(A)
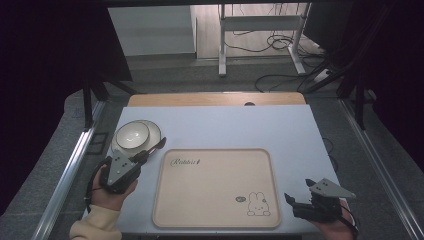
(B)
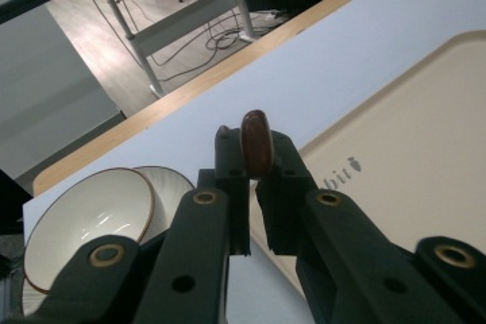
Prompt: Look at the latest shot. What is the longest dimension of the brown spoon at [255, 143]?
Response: 2.2 cm

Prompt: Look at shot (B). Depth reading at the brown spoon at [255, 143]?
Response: 9.4 cm

